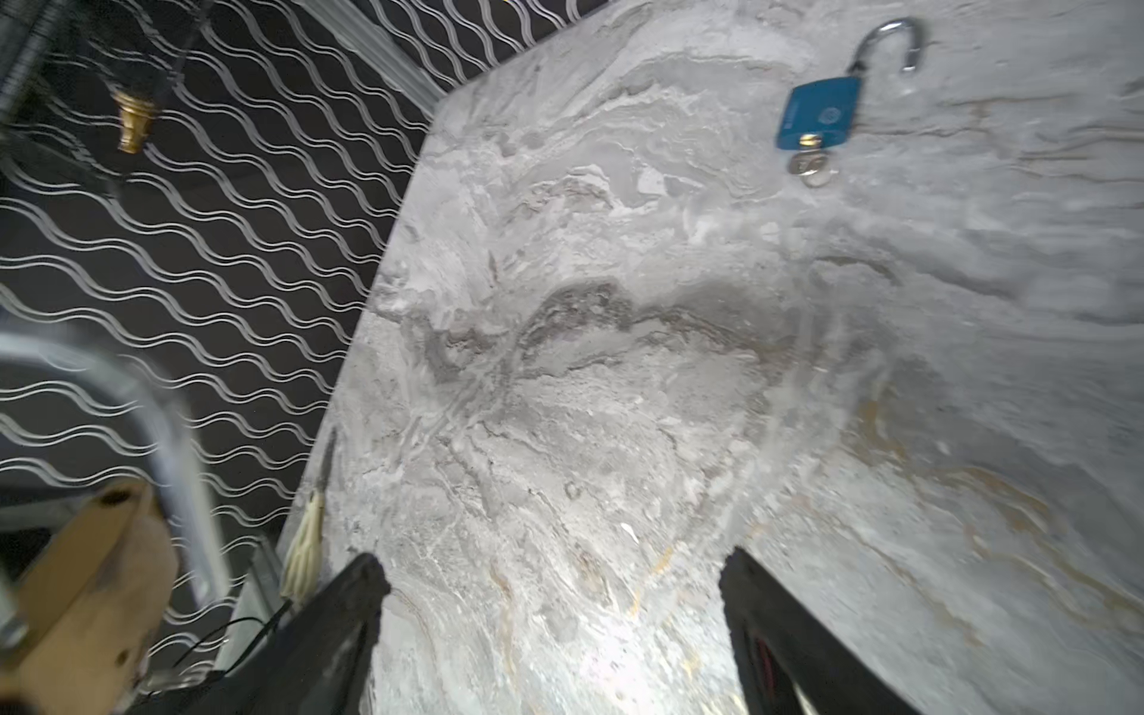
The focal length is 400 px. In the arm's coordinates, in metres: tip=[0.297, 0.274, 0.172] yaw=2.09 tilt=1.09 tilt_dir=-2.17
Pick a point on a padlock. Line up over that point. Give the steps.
Padlock: pixel (820, 102)
Going straight down, the gripper lands at: (750, 564)
Gap right in the image ≈ 0.096 m
Gap up in the image ≈ 0.231 m
Image right, in the arm's axes = (cos(yaw), sin(yaw)) = (cos(2.09), sin(2.09)) = (-0.496, 0.868)
Image up, in the arm's axes = (-sin(yaw), cos(yaw)) = (-0.868, -0.496)
Move = gap right × image right + gap up × image up = 0.096 × (-0.496, 0.868) + 0.231 × (-0.868, -0.496) = (-0.248, -0.031) m
Target = tip + move = (0.297, 0.274) + (-0.248, -0.031) = (0.049, 0.243) m
Distance to move = √((-0.248)² + (-0.031)²) = 0.250 m
Lined up before moving (within 0.02 m)? 0.250 ≥ 0.02, so no
